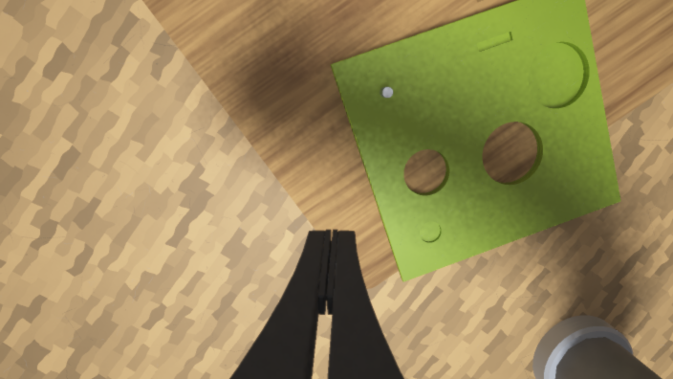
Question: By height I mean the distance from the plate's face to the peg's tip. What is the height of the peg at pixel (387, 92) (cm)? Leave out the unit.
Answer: 1.1

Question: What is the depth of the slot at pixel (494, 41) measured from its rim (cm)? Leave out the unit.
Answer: 0.3

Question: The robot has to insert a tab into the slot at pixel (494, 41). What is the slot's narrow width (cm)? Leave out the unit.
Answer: 0.7

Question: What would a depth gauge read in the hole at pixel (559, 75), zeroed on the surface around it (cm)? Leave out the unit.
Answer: 0.7

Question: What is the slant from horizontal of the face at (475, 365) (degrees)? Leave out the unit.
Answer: 0

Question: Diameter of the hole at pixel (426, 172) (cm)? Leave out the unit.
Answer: 3.8

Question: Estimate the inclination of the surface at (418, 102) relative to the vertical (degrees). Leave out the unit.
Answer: 90

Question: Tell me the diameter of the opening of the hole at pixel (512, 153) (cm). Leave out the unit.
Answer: 5.3

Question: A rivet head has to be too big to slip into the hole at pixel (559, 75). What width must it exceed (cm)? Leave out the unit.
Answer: 5.2

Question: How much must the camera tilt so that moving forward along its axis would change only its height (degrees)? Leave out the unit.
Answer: 15

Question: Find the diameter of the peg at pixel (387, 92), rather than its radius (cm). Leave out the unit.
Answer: 0.8

